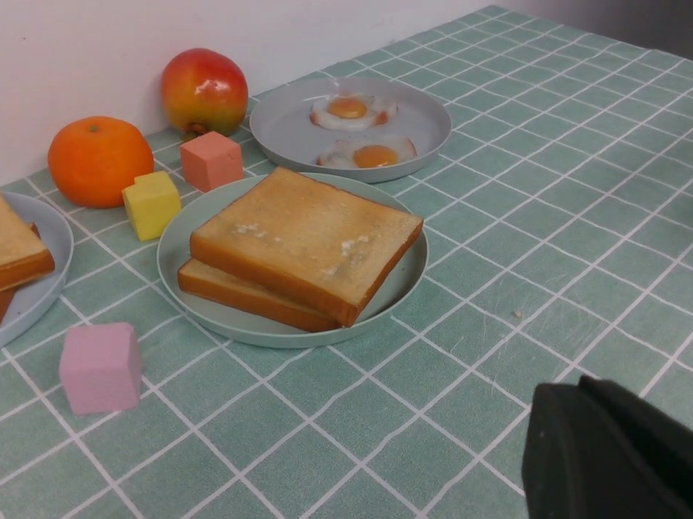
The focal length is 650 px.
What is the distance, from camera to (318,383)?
38.5 centimetres

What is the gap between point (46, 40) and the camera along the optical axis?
52.4 centimetres

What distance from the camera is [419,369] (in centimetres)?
39.9

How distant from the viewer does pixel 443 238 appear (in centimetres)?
51.7

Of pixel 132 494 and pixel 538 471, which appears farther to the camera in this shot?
pixel 132 494

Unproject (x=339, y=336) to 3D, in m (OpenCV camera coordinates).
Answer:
(-0.004, 0.048, 0.405)

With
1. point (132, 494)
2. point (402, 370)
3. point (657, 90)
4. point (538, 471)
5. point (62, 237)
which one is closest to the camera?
point (538, 471)

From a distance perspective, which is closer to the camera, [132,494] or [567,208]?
[132,494]

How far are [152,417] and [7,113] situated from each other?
1.037 ft

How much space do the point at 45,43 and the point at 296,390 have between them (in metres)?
0.361

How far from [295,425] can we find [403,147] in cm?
34.7

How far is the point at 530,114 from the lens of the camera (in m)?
0.717

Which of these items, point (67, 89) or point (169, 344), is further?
point (67, 89)

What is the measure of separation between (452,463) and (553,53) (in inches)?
26.96

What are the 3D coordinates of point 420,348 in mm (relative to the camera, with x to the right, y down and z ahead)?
(47, 56, 413)

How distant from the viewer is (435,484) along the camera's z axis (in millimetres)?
332

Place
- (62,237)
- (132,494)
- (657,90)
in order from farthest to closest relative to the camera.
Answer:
(657,90), (62,237), (132,494)

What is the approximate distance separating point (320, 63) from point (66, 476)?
568 mm

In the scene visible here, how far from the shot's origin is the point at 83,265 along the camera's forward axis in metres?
0.470

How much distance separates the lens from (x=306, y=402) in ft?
1.225

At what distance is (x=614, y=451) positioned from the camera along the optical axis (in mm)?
90

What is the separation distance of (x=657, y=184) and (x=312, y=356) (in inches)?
14.82

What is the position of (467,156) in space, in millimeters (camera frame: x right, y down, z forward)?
(116, -99, 631)
